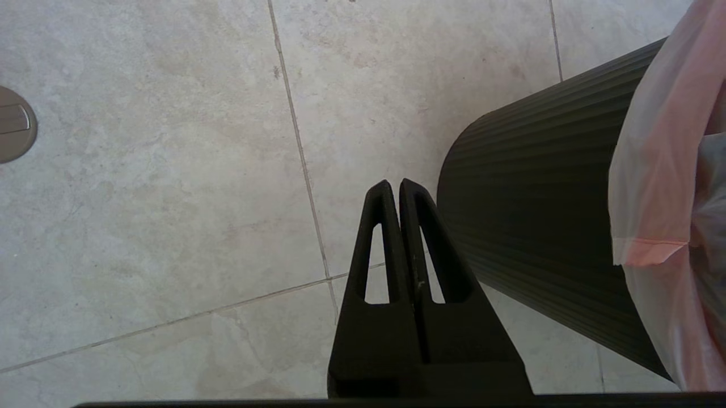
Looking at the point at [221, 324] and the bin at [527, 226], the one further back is the point at [221, 324].
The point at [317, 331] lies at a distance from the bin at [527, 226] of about 0.216 m.
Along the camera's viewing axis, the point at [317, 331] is 0.353 m out.
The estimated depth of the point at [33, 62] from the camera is 0.275 m.
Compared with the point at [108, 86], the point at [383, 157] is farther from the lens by 0.073 m.
